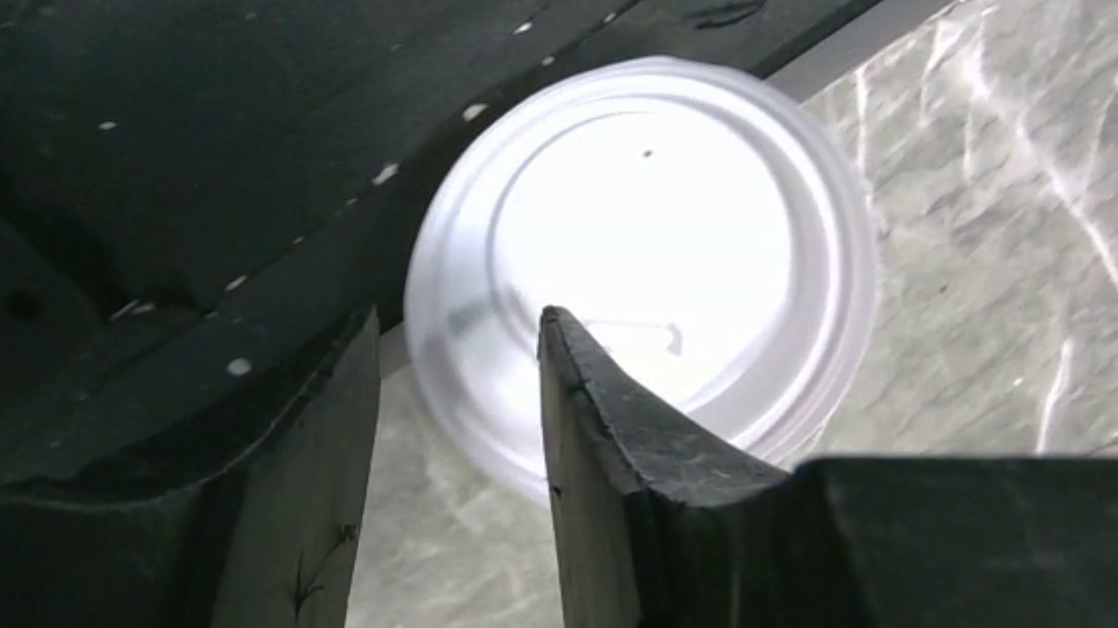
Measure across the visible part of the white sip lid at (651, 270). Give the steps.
Real size ≈ 9.5 cm
Edge pixels: (406, 310), (874, 234)
Size in the image = √((874 - 406)² + (310 - 234)²) = 474 px
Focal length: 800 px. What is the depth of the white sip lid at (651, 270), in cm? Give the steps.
Distance = focal length · real size / size in the image = 800 · 9.5 / 474 = 16.0 cm
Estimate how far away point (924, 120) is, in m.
0.17
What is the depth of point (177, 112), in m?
0.14
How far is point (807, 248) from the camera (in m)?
0.16
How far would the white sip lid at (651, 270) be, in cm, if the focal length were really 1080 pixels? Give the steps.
Distance = focal length · real size / size in the image = 1080 · 9.5 / 474 = 21.6 cm
